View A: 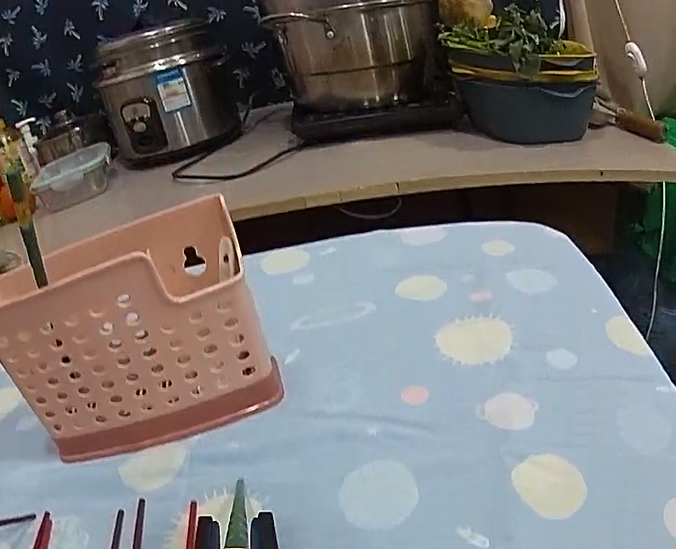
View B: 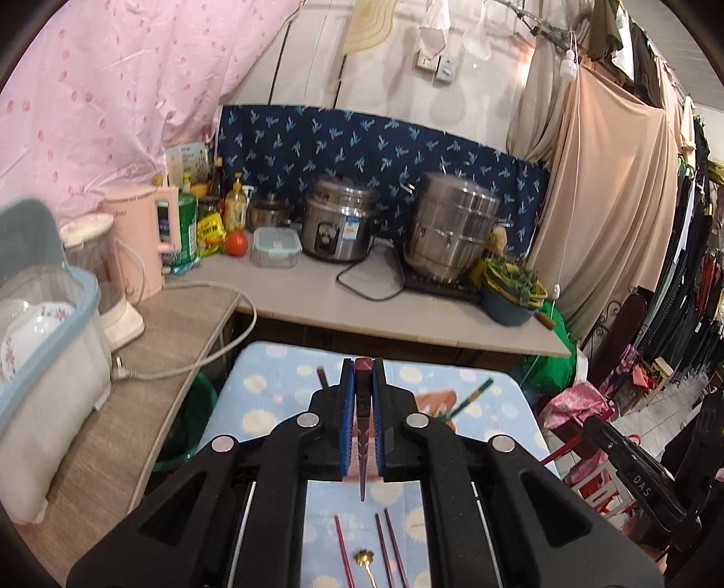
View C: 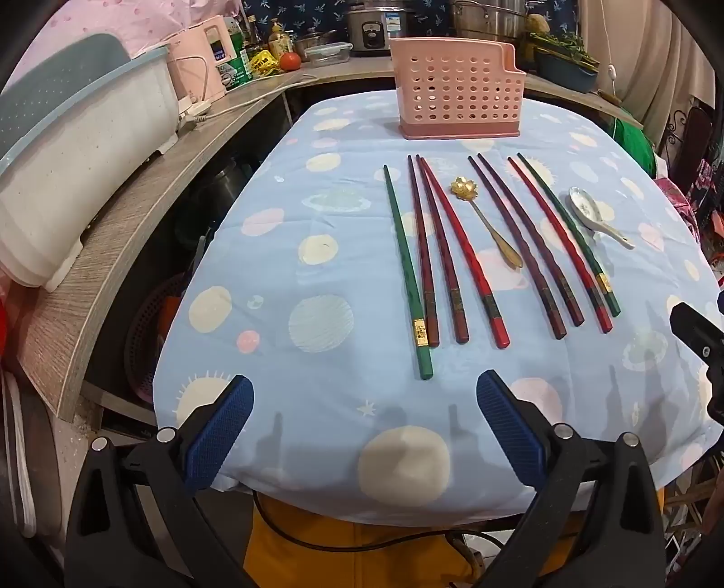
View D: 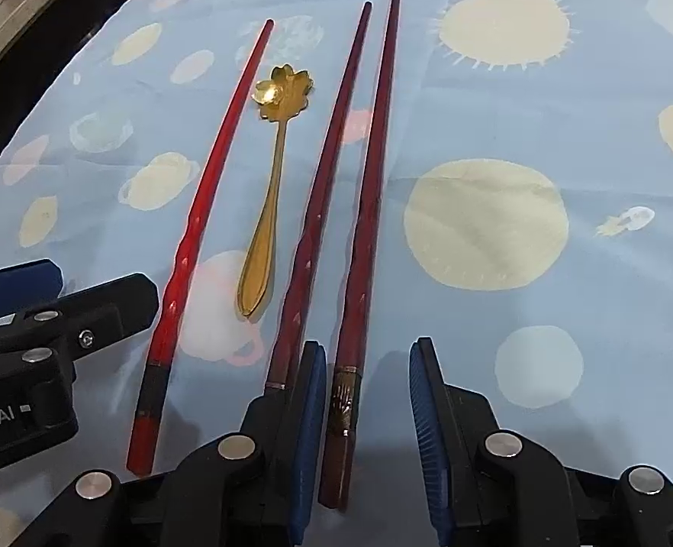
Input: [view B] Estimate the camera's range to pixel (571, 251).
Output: 40.5 in
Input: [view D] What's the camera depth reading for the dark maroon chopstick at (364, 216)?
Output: 6.3 in
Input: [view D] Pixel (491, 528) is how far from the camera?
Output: 2.6 in
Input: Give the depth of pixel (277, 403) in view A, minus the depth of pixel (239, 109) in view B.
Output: -19.5 in
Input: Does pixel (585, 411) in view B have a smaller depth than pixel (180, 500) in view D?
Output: No
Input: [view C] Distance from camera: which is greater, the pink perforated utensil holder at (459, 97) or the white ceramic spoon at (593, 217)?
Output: The pink perforated utensil holder
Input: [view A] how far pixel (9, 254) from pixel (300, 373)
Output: 21.7 in
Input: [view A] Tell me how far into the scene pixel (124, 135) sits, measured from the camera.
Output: 35.5 in
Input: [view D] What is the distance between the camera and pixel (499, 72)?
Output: 6.9 in
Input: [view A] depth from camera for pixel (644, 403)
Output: 12.5 in
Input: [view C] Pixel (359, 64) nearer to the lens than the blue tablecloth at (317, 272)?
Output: No
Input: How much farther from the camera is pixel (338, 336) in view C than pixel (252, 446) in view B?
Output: 4.7 in
